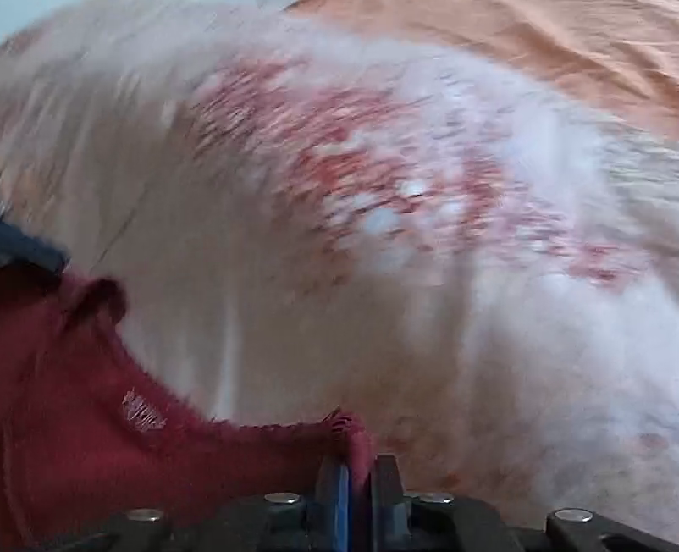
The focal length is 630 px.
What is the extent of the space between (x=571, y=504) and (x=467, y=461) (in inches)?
1.19

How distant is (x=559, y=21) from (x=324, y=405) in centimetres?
52.7

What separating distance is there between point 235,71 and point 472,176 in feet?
0.549

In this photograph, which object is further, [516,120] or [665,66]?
[665,66]

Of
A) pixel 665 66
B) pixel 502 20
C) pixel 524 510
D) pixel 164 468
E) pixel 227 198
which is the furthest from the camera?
pixel 502 20

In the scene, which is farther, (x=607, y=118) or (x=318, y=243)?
(x=607, y=118)

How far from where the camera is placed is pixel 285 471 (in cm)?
16.0

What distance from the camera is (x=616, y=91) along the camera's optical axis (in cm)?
45.9

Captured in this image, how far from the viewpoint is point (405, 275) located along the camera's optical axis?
200 millimetres

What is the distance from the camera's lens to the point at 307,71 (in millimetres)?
318

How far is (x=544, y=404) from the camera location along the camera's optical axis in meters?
0.159

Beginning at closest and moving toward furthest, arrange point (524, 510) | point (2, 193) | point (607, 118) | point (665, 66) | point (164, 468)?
point (524, 510) → point (164, 468) → point (607, 118) → point (2, 193) → point (665, 66)

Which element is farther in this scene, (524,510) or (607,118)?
(607,118)

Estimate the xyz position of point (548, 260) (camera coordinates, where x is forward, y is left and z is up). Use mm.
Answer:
(196, -67, 6)

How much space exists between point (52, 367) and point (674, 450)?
232 millimetres

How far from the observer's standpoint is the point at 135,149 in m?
0.329

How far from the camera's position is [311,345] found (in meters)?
0.202

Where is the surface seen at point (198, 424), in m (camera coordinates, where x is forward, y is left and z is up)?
(0.190, 0.044, -0.046)

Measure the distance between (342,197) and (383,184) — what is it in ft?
0.052

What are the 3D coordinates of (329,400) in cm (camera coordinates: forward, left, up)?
(18.9, 0.3, -3.8)

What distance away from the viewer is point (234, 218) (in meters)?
0.248

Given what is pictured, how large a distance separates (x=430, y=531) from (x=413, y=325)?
96 millimetres

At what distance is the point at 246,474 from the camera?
6.46 inches
